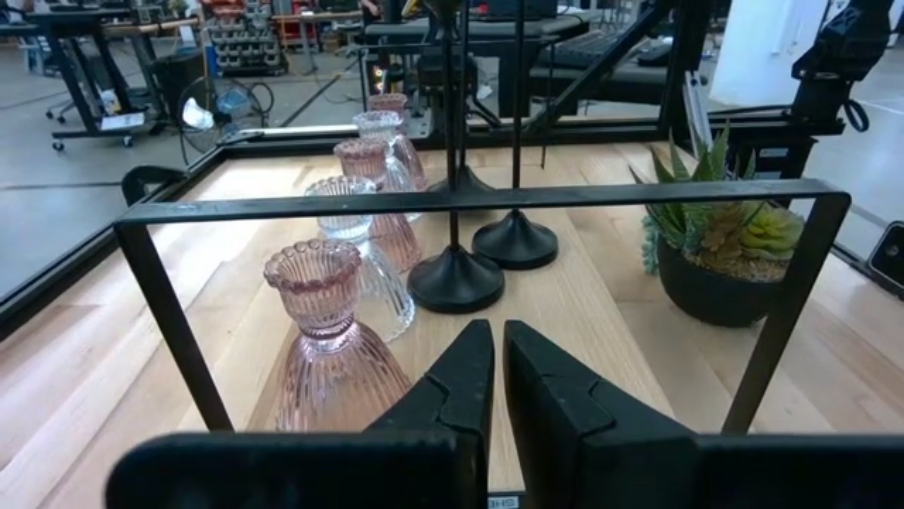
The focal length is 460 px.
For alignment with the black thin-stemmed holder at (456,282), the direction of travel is left.
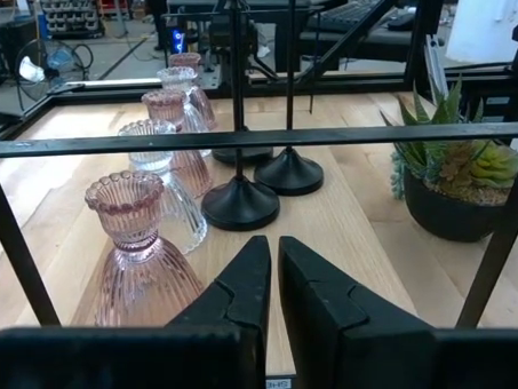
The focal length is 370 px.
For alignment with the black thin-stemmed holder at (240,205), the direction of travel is left.
